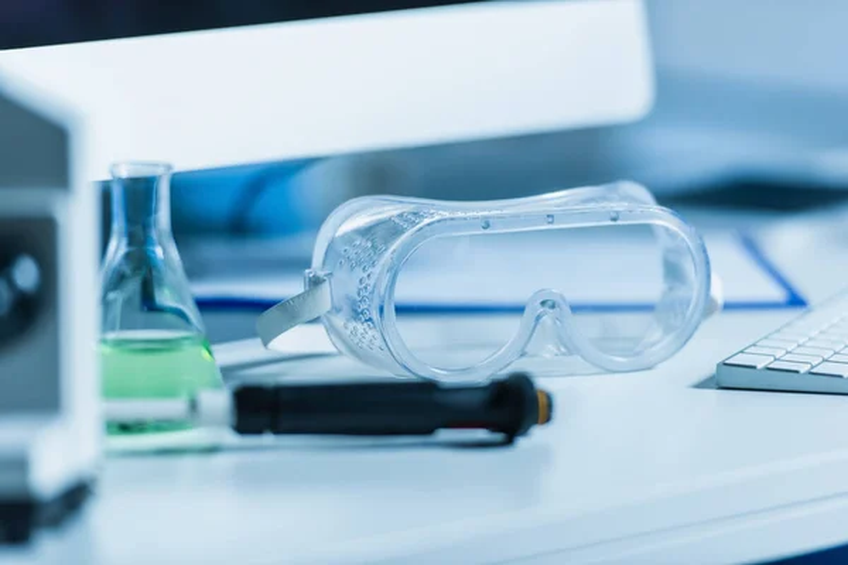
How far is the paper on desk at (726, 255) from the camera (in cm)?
133.2
